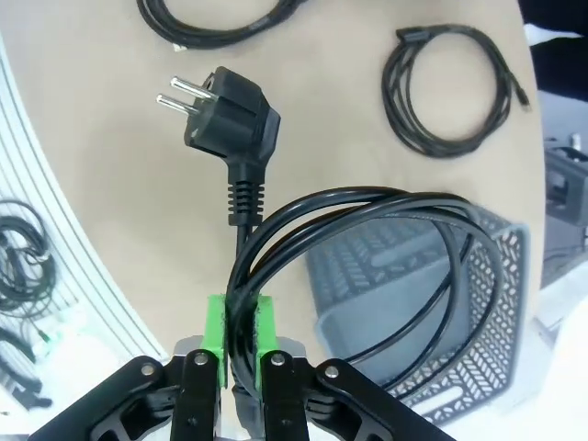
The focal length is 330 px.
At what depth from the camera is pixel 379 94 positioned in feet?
1.05

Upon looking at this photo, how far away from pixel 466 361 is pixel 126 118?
576 millimetres

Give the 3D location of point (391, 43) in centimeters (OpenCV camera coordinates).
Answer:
(10.1, -19.0, 30.0)

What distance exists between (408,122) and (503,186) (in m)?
0.18

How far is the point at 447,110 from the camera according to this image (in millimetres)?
336

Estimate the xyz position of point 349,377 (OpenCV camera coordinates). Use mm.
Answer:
(16, 44, 92)

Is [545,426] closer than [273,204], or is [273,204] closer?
[273,204]

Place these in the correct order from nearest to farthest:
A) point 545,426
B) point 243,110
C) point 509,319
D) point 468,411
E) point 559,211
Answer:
point 243,110 < point 509,319 < point 468,411 < point 545,426 < point 559,211

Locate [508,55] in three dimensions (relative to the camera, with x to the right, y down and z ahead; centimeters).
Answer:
(26.3, -21.1, 31.2)

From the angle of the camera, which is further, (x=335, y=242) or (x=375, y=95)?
(x=335, y=242)

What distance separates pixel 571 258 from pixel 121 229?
2422 millimetres

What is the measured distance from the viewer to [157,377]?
9.0cm

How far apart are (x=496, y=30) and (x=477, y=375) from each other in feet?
1.59

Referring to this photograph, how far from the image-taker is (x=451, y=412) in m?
0.40

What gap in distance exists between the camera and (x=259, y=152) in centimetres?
12.5

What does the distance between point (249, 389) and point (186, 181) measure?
0.25 metres

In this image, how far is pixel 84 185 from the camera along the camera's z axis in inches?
12.58

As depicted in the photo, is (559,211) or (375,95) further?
(559,211)

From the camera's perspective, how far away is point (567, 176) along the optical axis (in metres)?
1.06

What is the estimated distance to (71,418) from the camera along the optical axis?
6.8 cm

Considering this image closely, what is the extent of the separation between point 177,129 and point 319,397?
294 mm

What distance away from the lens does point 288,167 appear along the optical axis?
0.34 metres

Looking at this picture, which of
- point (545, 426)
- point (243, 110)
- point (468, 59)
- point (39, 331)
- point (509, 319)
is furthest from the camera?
point (545, 426)
